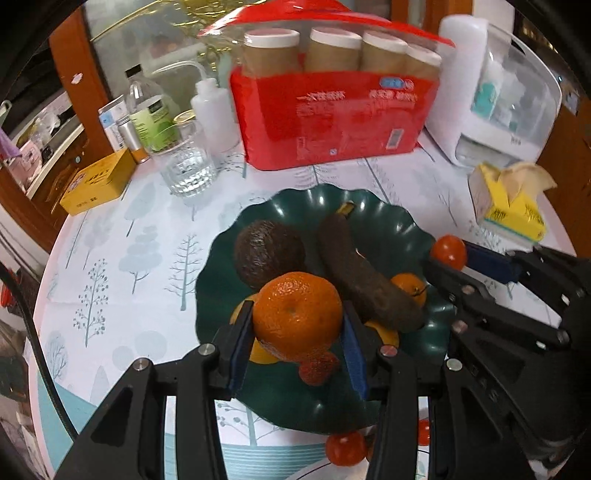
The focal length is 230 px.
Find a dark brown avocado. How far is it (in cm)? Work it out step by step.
Location: (270, 255)
Edge pixels: (234, 265), (299, 237)
Size in the image = sqrt((299 - 234)**2 + (265 - 237)**2) = 71 px
Actual size ~ 5.6 cm
Depth = focal length * actual size / size in the image = 230 * 5.6 / 71 = 18.1 cm
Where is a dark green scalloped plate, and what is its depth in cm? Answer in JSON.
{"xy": [403, 222], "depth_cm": 22.2}
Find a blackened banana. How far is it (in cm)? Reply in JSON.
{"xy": [366, 277], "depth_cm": 16.3}
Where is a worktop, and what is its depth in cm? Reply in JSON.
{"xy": [111, 259], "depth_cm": 24.3}
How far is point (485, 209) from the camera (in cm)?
22.4
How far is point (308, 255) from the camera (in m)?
0.224
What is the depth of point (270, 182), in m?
0.294
